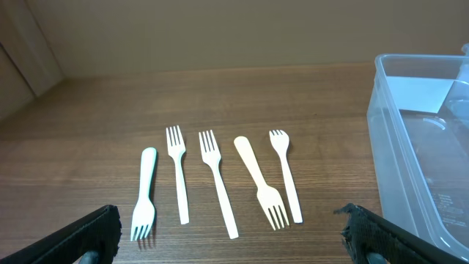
Operator: For alignment with the white fork @ <176, 147>, what lateral step should the arm take? Roughly is fine.
Robot: 9 centimeters to the left
Operator: Fingertips to the pale handle @ <242, 142>, what's the distance? Roughly is fine.
Robot: ~28 centimeters
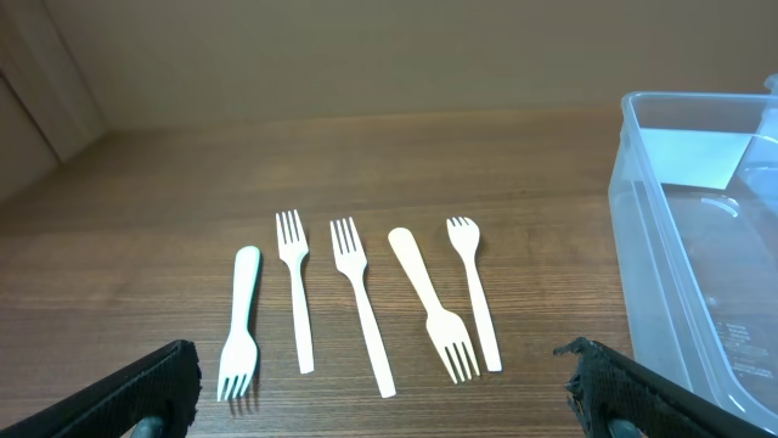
Operator: For alignment with the pale handle @ <401, 237>, what lateral step should the arm take? Roughly is fine.
Robot: 1 centimeter to the right
Operator: Fingertips to the white fork @ <293, 245>, what's the distance? Roughly is fine.
Robot: ~30 centimeters
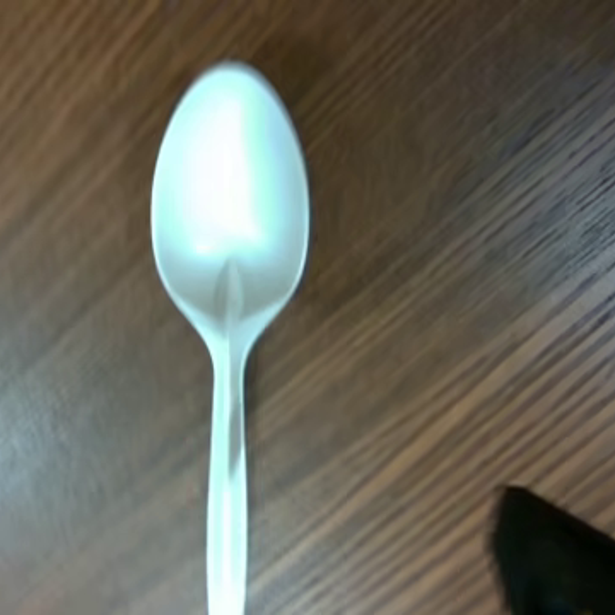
Operator: Fingertips to the pale handle @ <228, 509>, what's the distance? Roughly is fine.
Robot: ~7 centimeters
